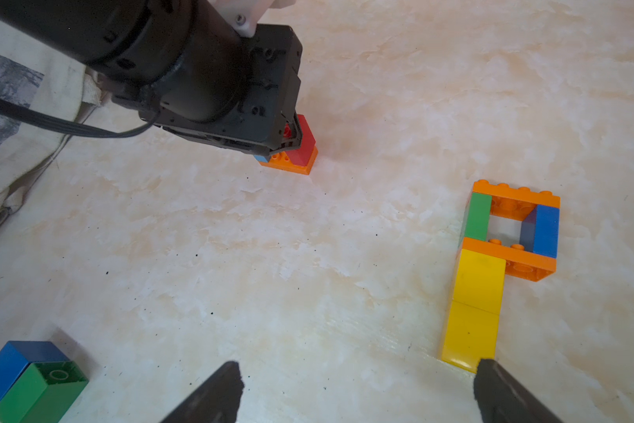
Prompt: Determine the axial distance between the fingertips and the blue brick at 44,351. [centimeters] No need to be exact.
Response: approximately 11 centimeters

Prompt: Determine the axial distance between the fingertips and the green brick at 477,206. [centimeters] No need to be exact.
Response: approximately 14 centimeters

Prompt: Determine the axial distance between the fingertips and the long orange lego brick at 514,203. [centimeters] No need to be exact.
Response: approximately 14 centimeters

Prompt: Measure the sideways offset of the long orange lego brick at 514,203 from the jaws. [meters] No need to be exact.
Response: right 0.13 meters

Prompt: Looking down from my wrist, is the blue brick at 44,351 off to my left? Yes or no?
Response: yes

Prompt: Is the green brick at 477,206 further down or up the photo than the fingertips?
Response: up

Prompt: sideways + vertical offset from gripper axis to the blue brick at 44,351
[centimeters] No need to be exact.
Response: left 30 centimeters and down 13 centimeters

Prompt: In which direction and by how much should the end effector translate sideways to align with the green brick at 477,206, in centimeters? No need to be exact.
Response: right 10 centimeters

